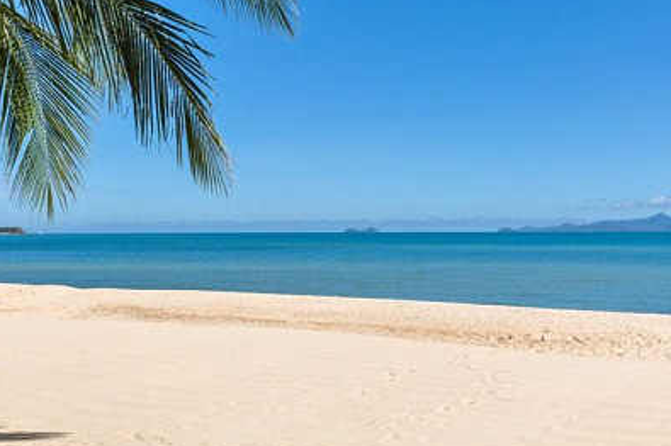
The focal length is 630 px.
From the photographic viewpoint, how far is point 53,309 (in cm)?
1477

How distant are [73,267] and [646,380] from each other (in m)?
38.3

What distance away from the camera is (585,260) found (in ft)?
150

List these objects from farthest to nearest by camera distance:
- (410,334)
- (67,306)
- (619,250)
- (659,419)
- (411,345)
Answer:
(619,250), (67,306), (410,334), (411,345), (659,419)

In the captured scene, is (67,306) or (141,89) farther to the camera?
(67,306)

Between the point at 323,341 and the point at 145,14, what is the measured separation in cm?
648

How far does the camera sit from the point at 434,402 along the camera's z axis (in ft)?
20.0

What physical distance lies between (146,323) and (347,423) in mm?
7907

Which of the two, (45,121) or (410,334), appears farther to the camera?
(410,334)

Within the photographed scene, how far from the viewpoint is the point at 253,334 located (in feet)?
34.4

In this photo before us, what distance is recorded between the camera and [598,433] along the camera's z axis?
5.11 meters

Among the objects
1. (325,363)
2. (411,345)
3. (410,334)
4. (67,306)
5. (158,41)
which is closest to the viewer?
(158,41)

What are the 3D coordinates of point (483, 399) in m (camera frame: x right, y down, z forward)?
(1.47, 1.76, 6.22)

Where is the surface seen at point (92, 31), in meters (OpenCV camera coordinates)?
(-1.72, -1.36, 4.43)

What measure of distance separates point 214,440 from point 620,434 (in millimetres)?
3268

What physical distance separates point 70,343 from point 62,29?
6462 millimetres

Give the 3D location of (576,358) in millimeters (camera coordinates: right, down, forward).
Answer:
(3304, 1864, 8589)

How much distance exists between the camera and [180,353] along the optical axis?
28.6 feet

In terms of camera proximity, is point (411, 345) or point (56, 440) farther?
point (411, 345)

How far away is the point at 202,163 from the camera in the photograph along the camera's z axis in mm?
4536

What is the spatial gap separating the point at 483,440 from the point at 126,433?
2.90m

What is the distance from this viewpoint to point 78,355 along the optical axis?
8592 mm

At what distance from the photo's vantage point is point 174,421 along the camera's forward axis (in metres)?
5.50
